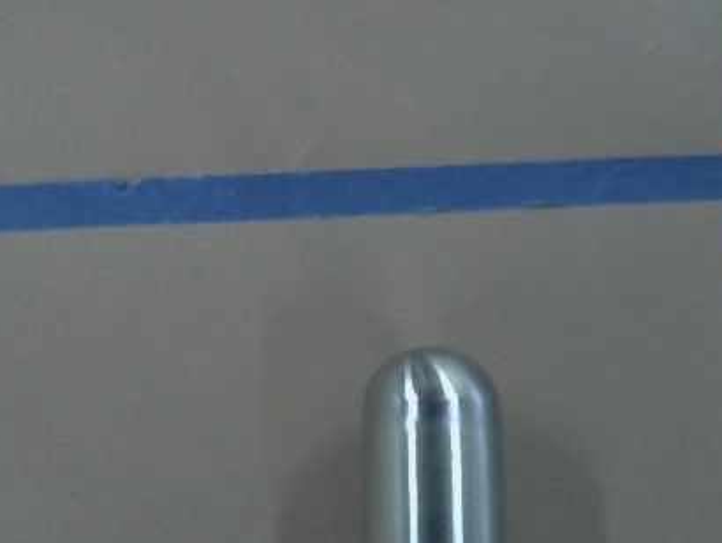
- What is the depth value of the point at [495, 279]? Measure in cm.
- 17.0cm
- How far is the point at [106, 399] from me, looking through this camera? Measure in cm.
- 16.6cm
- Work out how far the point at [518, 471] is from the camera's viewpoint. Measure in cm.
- 16.7cm
